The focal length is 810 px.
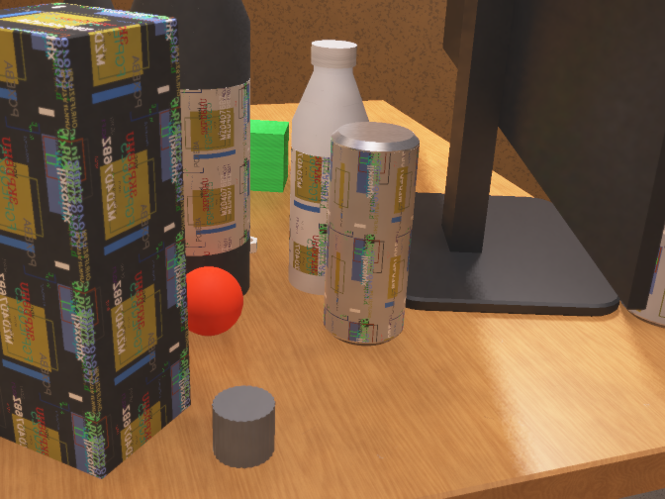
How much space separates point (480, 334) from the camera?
0.54 metres

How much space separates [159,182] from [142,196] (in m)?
0.01

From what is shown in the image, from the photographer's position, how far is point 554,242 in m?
0.66

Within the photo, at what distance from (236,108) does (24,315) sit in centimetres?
19.8

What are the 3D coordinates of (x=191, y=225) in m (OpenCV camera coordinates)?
(-0.091, -0.016, 0.525)

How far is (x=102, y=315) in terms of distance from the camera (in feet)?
1.19

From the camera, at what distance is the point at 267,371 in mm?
484

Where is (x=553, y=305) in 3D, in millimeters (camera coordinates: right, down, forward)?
(153, 39, 560)

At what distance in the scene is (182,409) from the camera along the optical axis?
17.40 inches

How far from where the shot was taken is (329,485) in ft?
1.29

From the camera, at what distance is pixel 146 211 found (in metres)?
0.38

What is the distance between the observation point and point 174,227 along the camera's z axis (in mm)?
398

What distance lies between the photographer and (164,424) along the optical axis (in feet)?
1.41

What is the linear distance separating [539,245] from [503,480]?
29.0 cm

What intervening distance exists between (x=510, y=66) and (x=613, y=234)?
244 millimetres

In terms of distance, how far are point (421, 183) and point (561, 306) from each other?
0.922ft

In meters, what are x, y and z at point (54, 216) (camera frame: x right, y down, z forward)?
(-0.116, -0.014, 0.342)
